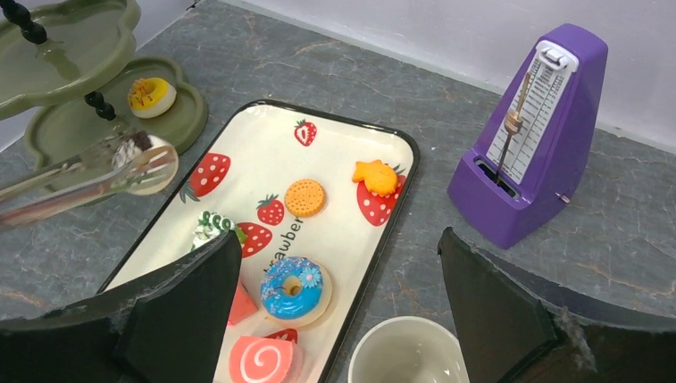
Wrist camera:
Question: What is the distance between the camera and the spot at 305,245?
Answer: 42.3 centimeters

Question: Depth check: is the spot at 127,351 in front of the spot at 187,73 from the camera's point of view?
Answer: yep

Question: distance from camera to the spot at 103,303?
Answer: 8.0 centimeters

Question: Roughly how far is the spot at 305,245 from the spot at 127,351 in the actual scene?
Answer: 35.4 centimeters

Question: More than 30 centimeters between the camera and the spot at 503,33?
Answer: yep

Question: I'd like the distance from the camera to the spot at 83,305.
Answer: 7.9 centimeters

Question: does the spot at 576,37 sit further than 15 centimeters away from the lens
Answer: yep

